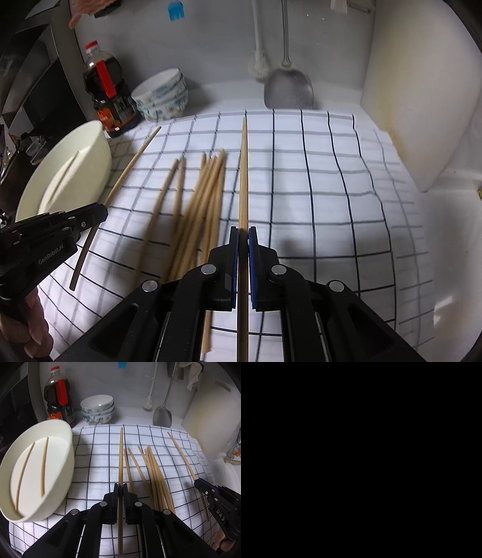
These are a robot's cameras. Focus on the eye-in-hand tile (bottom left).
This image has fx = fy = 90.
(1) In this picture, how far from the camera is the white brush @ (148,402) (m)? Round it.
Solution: 0.32 m, roughly.
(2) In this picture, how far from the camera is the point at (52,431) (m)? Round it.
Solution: 0.22 m, roughly.
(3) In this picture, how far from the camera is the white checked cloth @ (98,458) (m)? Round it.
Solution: 0.23 m, roughly.
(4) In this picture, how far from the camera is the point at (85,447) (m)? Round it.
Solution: 0.25 m, roughly.
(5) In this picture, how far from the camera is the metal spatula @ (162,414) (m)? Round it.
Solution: 0.30 m, roughly.
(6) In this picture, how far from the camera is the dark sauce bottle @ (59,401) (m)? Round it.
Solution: 0.20 m, roughly.
